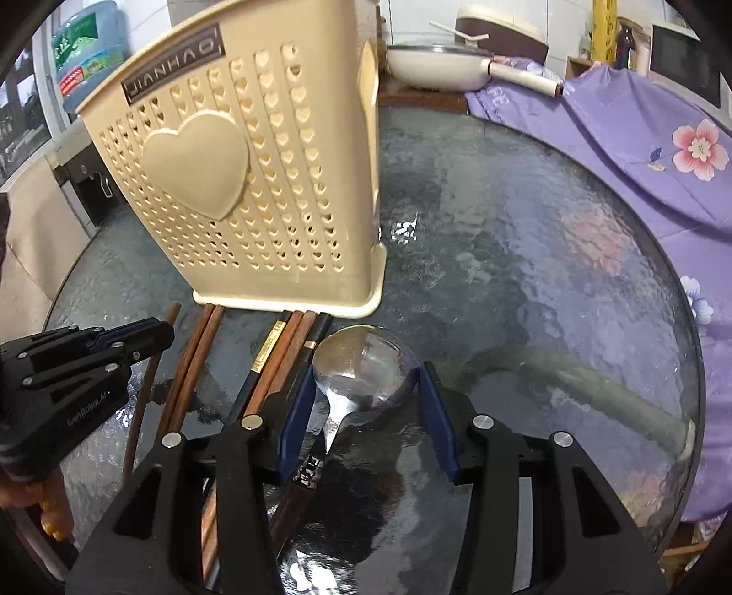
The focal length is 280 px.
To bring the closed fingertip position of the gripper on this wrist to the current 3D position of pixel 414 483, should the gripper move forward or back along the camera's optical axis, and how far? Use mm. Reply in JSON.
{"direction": "back", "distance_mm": 28}

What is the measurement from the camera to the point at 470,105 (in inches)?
20.05

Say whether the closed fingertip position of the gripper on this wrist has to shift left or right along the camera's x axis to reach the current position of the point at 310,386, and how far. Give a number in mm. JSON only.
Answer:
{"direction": "left", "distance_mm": 23}

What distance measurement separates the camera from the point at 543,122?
0.434m

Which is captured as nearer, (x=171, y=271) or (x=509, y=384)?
(x=509, y=384)

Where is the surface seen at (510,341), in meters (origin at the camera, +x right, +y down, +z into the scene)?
(0.080, 0.025, 0.140)

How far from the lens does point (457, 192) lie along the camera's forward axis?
236 mm

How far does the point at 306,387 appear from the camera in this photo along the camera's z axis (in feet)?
0.336

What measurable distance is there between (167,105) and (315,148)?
0.061m

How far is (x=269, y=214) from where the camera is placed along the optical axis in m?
0.110

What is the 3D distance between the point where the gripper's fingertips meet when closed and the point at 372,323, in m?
0.034

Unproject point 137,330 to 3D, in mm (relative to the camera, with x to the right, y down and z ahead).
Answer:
(-133, 20, 123)

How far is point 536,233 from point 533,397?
13.7 centimetres

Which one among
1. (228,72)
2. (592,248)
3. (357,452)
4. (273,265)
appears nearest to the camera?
(228,72)

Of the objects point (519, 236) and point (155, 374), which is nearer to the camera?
point (155, 374)

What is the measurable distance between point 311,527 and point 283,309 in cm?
11.9

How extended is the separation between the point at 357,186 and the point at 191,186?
0.071 meters

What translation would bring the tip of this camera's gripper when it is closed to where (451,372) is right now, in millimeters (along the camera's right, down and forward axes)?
(42, 2, 4)

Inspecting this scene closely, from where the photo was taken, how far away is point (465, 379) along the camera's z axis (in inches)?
5.12

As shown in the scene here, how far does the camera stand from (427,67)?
18.53 inches

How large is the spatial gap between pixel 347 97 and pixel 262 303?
0.413ft

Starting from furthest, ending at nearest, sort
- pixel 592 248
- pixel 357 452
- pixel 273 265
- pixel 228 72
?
pixel 592 248 > pixel 273 265 > pixel 357 452 > pixel 228 72

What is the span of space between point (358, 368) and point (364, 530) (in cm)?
7.4

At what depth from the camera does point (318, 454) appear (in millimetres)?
104

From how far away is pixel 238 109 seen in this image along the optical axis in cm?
6.9

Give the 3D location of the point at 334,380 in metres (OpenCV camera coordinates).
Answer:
(-0.013, 0.035, 0.113)
